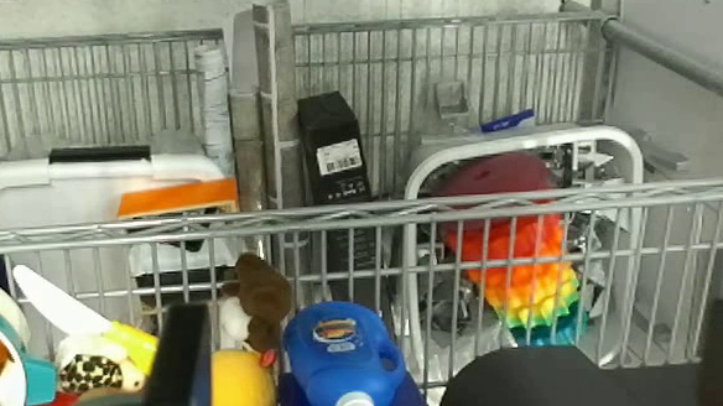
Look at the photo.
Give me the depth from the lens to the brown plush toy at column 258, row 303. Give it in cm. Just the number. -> 62.2
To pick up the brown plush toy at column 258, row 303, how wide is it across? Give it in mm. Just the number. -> 46
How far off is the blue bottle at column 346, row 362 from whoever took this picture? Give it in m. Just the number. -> 0.596
